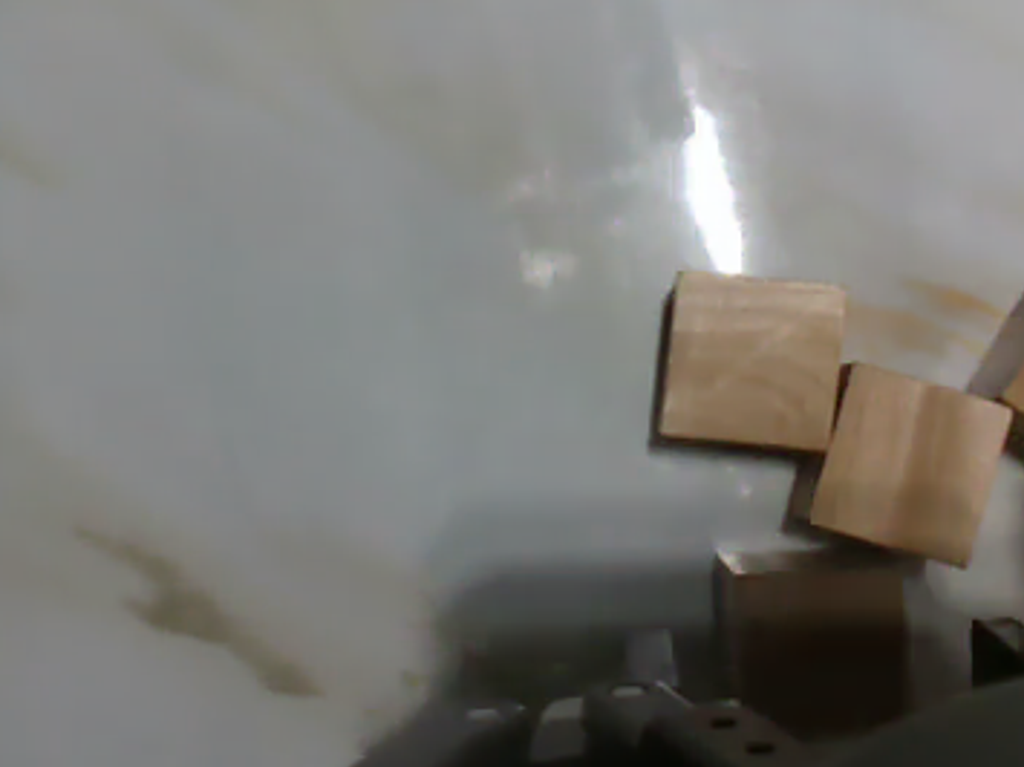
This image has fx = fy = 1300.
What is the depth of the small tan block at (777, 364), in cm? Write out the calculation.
Physical span ≈ 2.7 cm
Endpoints: (671, 354), (837, 370)
Span in the image = sqrt((837 - 671)^2 + (370 - 354)^2) = 167 px
Depth = focal length * physical span / span in the image = 1300 * 2.7 / 167 = 21.0 cm
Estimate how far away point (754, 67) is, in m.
0.242
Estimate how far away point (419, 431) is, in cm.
23.7
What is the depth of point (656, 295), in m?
0.239
